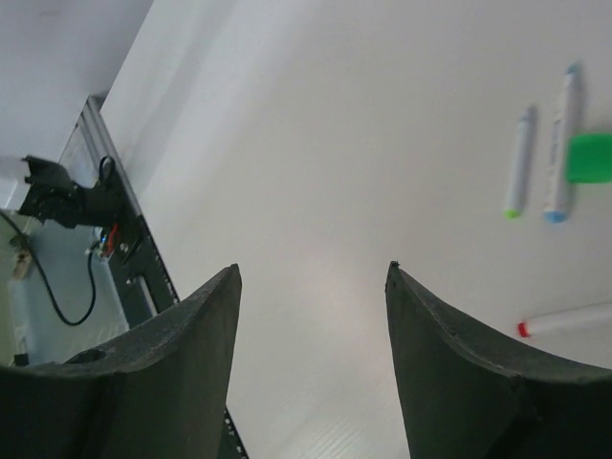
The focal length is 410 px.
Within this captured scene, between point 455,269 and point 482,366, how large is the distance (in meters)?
0.273

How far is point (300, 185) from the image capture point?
1.459 feet

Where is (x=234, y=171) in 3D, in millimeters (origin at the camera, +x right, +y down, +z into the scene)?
(-89, -73, 521)

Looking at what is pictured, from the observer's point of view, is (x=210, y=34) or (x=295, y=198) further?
(x=210, y=34)

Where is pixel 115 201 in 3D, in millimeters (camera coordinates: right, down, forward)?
(-314, -46, 685)

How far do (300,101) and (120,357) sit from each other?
0.422 m

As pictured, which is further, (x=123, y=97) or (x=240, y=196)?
(x=123, y=97)

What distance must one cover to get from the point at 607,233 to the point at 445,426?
0.249 m

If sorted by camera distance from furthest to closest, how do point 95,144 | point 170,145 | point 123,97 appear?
point 95,144, point 123,97, point 170,145

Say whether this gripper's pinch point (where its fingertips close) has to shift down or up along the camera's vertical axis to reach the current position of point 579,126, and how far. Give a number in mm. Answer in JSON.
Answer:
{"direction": "up", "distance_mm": 88}

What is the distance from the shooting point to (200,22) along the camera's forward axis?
24.32 inches

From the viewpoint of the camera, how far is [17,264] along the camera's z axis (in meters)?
0.954

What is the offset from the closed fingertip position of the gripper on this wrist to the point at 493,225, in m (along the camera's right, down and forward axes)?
(0.140, -0.020, 0.159)

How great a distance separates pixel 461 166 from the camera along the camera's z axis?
0.331m

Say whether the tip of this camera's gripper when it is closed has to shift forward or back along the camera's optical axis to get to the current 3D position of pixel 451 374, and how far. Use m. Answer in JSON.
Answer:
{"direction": "back", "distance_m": 0.072}

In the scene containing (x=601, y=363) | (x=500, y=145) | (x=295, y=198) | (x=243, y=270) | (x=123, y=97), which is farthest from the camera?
(x=123, y=97)

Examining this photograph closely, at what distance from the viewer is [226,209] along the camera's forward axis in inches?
20.61

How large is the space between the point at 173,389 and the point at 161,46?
72.8 centimetres

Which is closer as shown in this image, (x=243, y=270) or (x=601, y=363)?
(x=601, y=363)

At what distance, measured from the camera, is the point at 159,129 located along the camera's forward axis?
25.91 inches

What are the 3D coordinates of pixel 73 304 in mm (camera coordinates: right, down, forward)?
(-436, 141, 780)

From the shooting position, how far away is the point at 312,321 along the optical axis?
1.350ft

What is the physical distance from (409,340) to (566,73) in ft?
0.909

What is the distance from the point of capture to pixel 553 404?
4.6cm

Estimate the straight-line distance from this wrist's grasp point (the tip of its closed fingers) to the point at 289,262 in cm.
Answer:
29.4

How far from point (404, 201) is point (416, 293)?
0.842 feet

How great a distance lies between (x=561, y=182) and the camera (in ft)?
0.901
